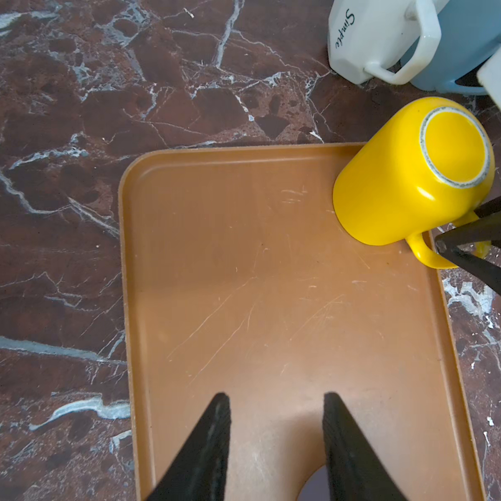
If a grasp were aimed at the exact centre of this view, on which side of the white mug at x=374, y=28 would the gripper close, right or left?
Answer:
left
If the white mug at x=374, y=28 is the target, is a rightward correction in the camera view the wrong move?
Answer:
no
